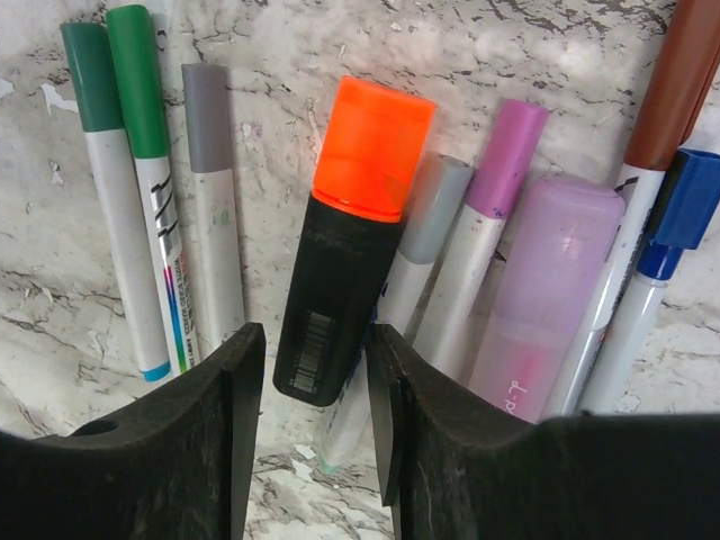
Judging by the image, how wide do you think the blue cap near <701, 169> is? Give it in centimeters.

Approx. 1.3cm

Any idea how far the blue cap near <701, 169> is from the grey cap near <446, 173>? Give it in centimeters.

Approx. 6.1cm

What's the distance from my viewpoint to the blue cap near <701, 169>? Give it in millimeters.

Approx. 117mm

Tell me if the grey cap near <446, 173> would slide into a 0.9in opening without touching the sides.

Yes

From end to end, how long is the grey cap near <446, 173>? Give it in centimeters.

Approx. 3.4cm

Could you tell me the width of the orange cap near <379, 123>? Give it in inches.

Approx. 1.0in

